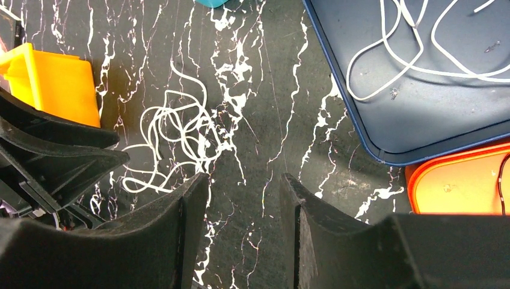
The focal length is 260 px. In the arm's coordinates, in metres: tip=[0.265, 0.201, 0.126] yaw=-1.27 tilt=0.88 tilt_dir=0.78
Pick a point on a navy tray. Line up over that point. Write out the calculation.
Navy tray: at (445, 115)
Spot straight below the gripper: (304, 153)
Gap right in the picture: about 0.108 m
Gap up in the picture: about 0.034 m
Picture right, in the arm's axes = (cos(yaw), sin(yaw)) = (cos(-1.27), sin(-1.27)) = (0.296, -0.955)
Picture up, in the arm's axes = (-sin(yaw), cos(yaw)) = (0.955, 0.296)
Move = gap right * picture right + gap up * picture up = 0.108 * (0.296, -0.955) + 0.034 * (0.955, 0.296) = (0.064, -0.093) m
Goal = tip + move = (0.265, 0.201) + (0.064, -0.093) = (0.329, 0.108) m
Distance to move = sqrt(0.064^2 + (-0.093)^2) = 0.113 m
Lined up before the move (within 0.02 m)? 0.113 >= 0.02, so no
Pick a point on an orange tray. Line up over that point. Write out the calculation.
Orange tray: at (452, 183)
Spot straight below the gripper: (304, 153)
Gap right in the picture: about 0.115 m
Gap up in the picture: about -0.016 m
Picture right, in the arm's axes = (cos(yaw), sin(yaw)) = (cos(-1.27), sin(-1.27)) = (0.296, -0.955)
Picture up, in the arm's axes = (-sin(yaw), cos(yaw)) = (0.955, 0.296)
Move = gap right * picture right + gap up * picture up = 0.115 * (0.296, -0.955) + (-0.016) * (0.955, 0.296) = (0.019, -0.115) m
Goal = tip + move = (0.265, 0.201) + (0.019, -0.115) = (0.284, 0.086) m
Distance to move = sqrt(0.019^2 + (-0.115)^2) = 0.117 m
Lined up before the move (within 0.02 m)? 0.117 >= 0.02, so no
